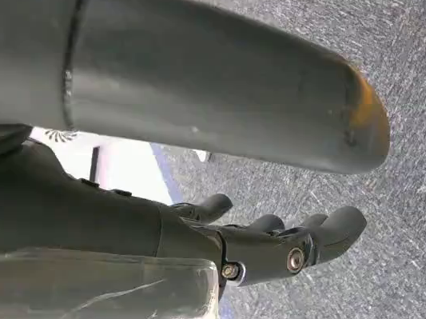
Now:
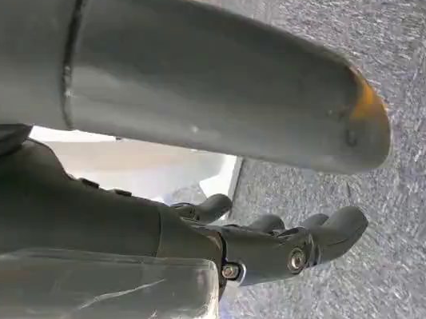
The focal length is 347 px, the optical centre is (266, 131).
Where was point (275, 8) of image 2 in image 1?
out of view
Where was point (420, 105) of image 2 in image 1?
[394, 70]
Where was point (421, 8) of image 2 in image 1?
out of view
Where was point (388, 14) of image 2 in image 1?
out of view
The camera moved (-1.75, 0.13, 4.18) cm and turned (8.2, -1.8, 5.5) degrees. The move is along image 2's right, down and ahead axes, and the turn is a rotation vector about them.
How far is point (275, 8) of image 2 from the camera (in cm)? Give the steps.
In image 1: out of view, so can't triangulate
Depth ≈ 91.8 cm
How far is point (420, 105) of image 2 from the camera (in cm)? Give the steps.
In image 1: (394, 70)
Lens distortion: small
Corrected for the turn = (394, 70) rotated by (-8.2, 1.8, -5.5) degrees = (400, 107)
Shift in x = 400 - 420 = -20 px
Pixels from centre = 400 - 266 = 134 px
Depth = (focal length × move right - pixels from centre × move ahead) / shift = (347 × (-1.75) - 134 × 4.18) / (-20) = (-607.25 - 560.12) / (-20) = -1167.37 / (-20) = 58.4 cm
